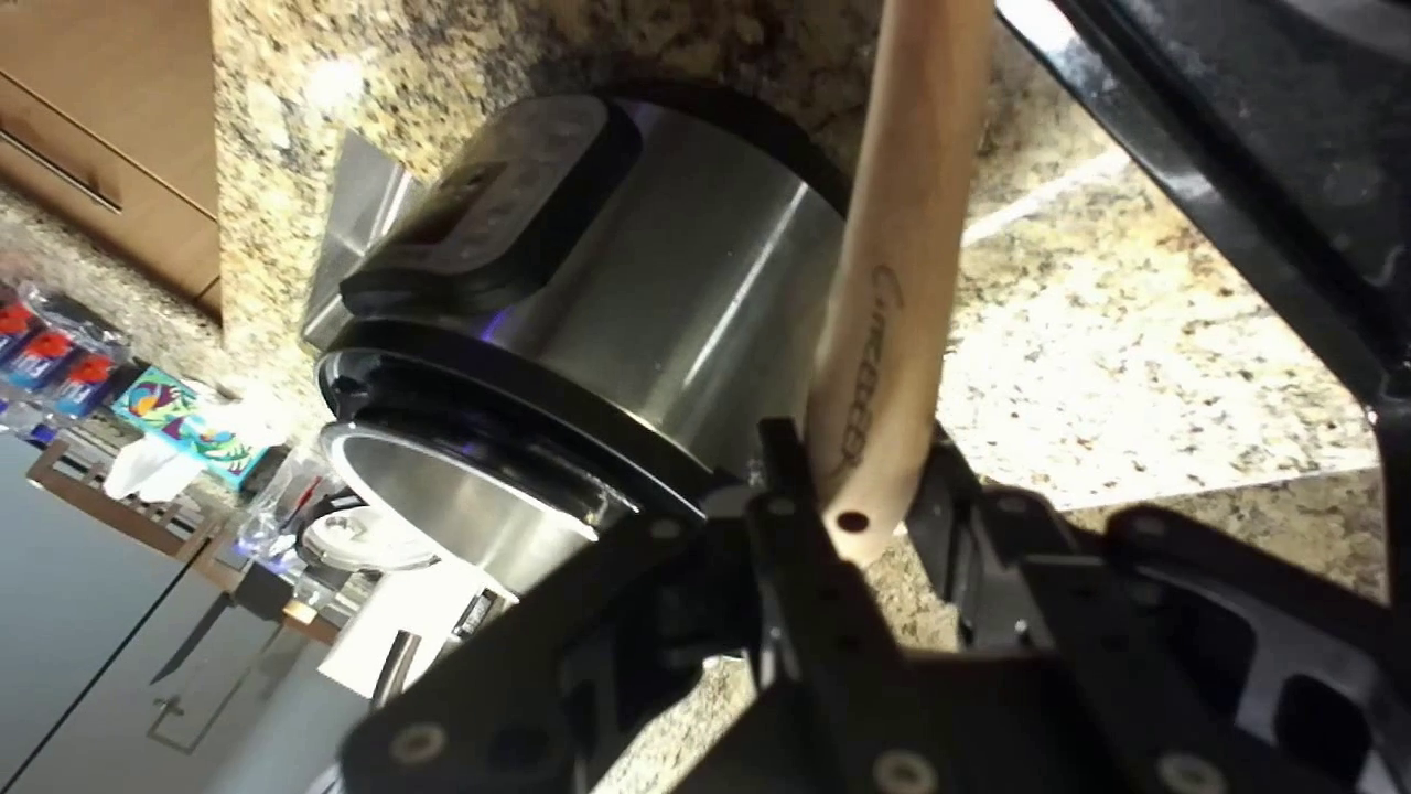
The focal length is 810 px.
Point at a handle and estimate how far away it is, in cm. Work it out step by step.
Position in the image: (869, 415)
Opposite edges: (841, 267), (954, 286)
Apparent size = √((954 - 841)² + (286 - 267)²) = 115 px
Actual size ≈ 2.1 cm
Distance from the camera = focal length · actual size / apparent size = 810 · 2.1 / 115 = 14.8 cm
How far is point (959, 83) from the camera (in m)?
0.146
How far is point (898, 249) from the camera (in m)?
0.145
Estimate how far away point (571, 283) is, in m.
0.294
